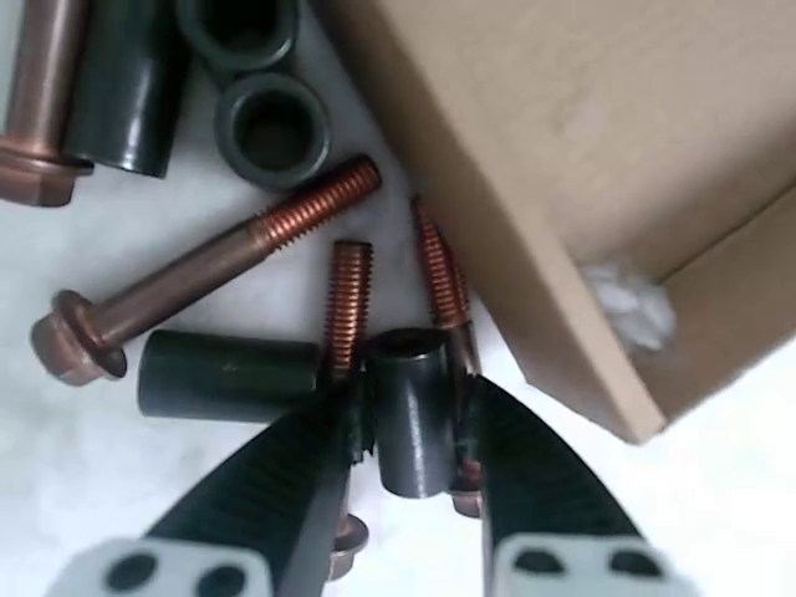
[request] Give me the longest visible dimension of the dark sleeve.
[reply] 36 millimetres
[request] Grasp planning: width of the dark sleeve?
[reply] 17 millimetres
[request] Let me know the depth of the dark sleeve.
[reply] 114 millimetres
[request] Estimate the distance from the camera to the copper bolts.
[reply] 105 millimetres
